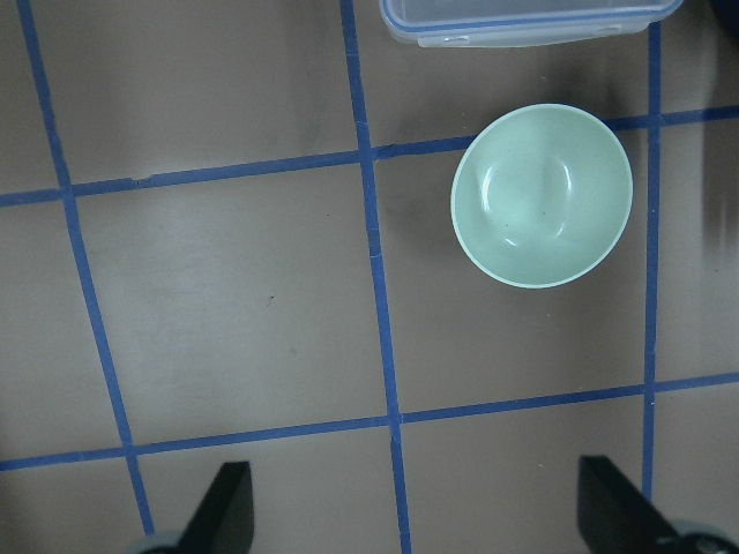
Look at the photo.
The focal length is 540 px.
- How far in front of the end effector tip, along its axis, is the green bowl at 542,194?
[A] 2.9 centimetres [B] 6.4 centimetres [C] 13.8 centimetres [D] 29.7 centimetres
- D
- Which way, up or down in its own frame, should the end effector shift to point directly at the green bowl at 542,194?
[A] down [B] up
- B
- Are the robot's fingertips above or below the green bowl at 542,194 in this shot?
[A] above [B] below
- B
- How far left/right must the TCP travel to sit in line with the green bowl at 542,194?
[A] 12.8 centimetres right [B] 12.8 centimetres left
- A
